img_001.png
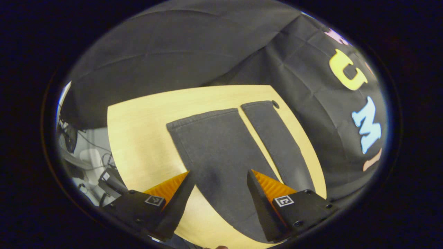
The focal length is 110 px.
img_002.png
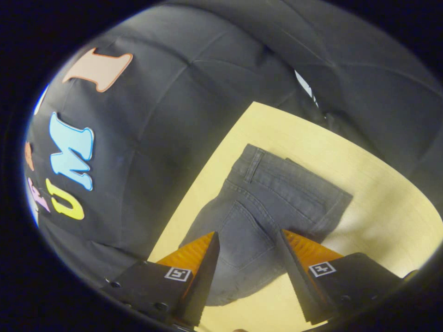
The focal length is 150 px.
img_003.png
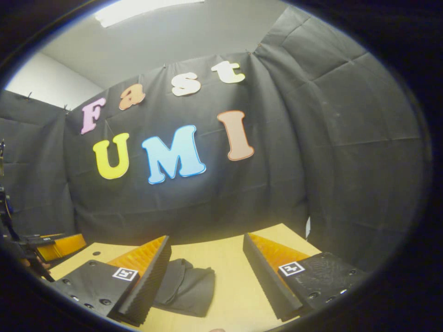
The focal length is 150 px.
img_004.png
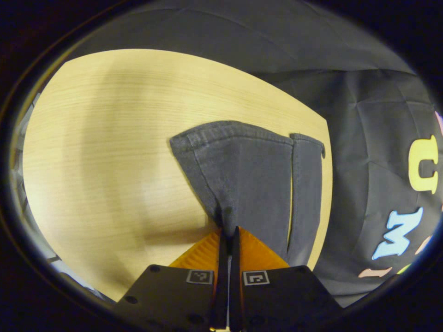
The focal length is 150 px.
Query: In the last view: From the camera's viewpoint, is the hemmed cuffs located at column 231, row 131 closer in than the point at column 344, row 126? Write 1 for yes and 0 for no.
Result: 1
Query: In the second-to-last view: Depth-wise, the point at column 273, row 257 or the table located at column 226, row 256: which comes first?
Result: point at column 273, row 257
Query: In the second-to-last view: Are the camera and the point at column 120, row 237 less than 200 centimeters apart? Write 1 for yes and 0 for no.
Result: 1
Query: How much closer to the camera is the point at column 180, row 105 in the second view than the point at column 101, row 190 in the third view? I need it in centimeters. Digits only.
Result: 28
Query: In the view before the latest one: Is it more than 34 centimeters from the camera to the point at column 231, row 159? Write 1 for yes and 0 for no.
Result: 1
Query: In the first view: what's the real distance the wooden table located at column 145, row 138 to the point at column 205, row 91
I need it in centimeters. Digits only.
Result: 27
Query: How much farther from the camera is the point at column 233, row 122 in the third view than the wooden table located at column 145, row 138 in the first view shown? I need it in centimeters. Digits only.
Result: 58
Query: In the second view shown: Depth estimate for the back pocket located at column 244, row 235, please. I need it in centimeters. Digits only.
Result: 19
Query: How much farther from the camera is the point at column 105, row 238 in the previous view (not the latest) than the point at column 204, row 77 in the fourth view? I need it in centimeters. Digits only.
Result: 50
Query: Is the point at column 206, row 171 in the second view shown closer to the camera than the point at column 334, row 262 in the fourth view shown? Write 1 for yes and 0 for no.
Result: 1
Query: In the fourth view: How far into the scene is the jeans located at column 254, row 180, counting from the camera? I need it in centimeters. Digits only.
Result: 23
